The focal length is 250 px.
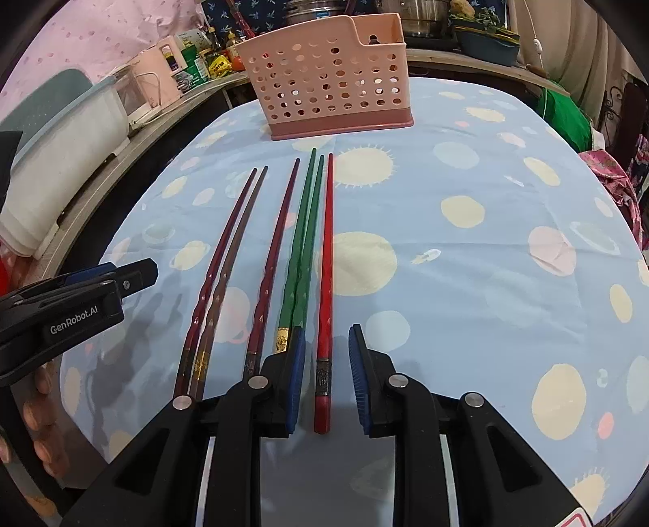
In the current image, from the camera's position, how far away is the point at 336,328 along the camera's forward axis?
14.0cm

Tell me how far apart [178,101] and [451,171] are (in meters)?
0.755

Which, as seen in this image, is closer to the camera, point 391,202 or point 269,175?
point 391,202

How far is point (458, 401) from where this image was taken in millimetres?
69

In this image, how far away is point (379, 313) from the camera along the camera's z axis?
0.140 metres

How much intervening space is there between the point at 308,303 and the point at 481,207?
0.149 meters

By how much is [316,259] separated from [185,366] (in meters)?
0.117

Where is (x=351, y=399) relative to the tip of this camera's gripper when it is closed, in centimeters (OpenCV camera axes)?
(1.2, 2.8, -1.3)

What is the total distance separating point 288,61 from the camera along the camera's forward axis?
0.199 metres

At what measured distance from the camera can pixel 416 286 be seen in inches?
5.64

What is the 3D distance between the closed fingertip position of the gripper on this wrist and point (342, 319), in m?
0.018

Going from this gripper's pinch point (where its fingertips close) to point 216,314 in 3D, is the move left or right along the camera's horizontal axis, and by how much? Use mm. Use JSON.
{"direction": "left", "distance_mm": 77}

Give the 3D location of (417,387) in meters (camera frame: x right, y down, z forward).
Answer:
(0.030, 0.037, 0.072)

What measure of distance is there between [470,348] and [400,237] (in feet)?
0.282

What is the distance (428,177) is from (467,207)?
1.80 inches

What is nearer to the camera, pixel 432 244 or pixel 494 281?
pixel 494 281

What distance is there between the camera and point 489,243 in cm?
14.6

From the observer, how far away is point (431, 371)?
11.5 centimetres

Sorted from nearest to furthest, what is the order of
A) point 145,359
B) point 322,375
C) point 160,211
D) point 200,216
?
1. point 322,375
2. point 145,359
3. point 200,216
4. point 160,211

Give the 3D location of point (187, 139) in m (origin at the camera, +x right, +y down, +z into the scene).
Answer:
(-0.409, -0.391, 0.581)

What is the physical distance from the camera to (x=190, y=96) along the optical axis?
503 millimetres

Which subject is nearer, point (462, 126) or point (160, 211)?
point (462, 126)

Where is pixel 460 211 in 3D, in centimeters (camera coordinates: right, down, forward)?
(10.1, -4.6, 16.6)

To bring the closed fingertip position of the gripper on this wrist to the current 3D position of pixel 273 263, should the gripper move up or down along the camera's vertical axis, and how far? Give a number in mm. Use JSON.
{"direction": "up", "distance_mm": 43}

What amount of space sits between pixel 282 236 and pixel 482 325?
0.495 ft

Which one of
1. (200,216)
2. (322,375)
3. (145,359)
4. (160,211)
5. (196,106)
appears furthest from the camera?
(196,106)

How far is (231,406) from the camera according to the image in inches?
2.49
